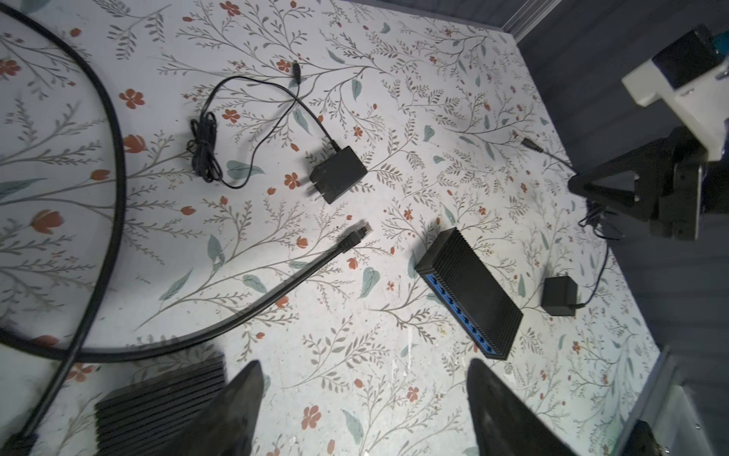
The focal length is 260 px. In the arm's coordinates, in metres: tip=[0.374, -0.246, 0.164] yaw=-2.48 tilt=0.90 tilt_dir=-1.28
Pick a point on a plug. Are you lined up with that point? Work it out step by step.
Plug: pixel (335, 174)
Going straight down, the gripper lands at: (290, 349)
Gap right in the picture ≈ 0.024 m
Gap up in the picture ≈ 0.151 m
Picture right, in the arm's axes = (cos(yaw), sin(yaw)) = (cos(-2.48), sin(-2.48)) = (-0.789, -0.614)
Picture up, in the arm's axes = (-sin(yaw), cos(yaw)) = (0.614, -0.789)
Move = gap right × picture right + gap up × picture up = 0.024 × (-0.789, -0.614) + 0.151 × (0.614, -0.789) = (0.074, -0.134) m
New position = tip + move = (0.374, -0.246) + (0.074, -0.134) = (0.448, -0.380) m
Distance to move = √(0.074² + (-0.134)²) = 0.153 m
Lined up (within 0.02 m)? 0.153 ≥ 0.02, so no
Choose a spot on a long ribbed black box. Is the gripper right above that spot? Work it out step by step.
Long ribbed black box: pixel (452, 269)
Going straight down, the gripper lands at: (290, 349)
Gap right in the picture ≈ 0.170 m
Gap up in the picture ≈ 0.075 m
Picture right, in the arm's axes = (cos(yaw), sin(yaw)) = (cos(-2.48), sin(-2.48)) = (-0.789, -0.614)
Picture up, in the arm's axes = (-sin(yaw), cos(yaw)) = (0.614, -0.789)
Move = gap right × picture right + gap up × picture up = 0.170 × (-0.789, -0.614) + 0.075 × (0.614, -0.789) = (-0.088, -0.164) m
New position = tip + move = (0.374, -0.246) + (-0.088, -0.164) = (0.286, -0.410) m
Distance to move = √((-0.088)² + (-0.164)²) = 0.186 m
Lined up (within 0.02 m)? 0.186 ≥ 0.02, so no
